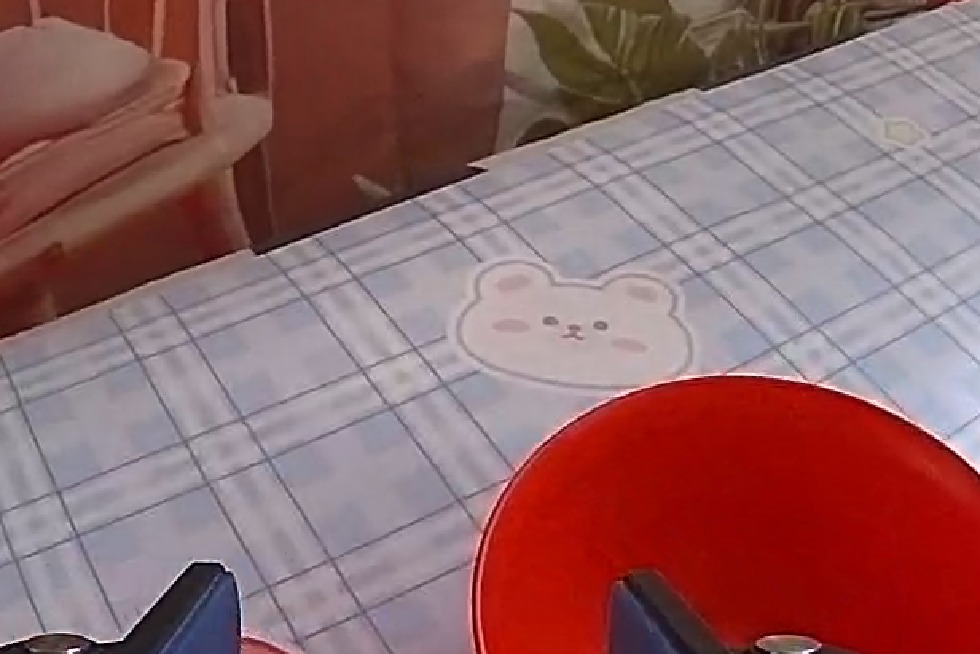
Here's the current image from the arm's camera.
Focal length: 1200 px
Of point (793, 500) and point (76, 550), point (76, 550) is lower.
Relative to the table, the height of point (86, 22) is 3.0 cm.
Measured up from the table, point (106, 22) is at 2.7 cm.
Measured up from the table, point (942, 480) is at 4.7 cm.
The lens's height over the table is 23.3 cm.
